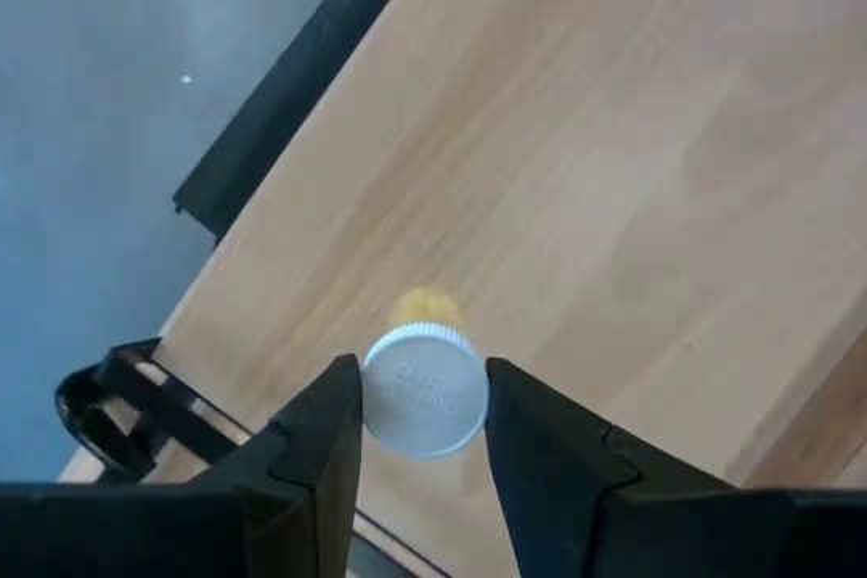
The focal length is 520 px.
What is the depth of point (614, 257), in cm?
18.2
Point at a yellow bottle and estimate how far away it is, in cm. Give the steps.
Position in the image: (426, 386)
Opposite edges: (362, 372), (485, 372)
Size in pixels = 485 - 362 = 123 px
Physical size ≈ 2.4 cm
Distance from the camera = focal length × physical size / size in pixels = 520 × 2.4 / 123 = 10.1 cm
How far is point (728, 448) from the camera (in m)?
0.18
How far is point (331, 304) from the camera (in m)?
0.19
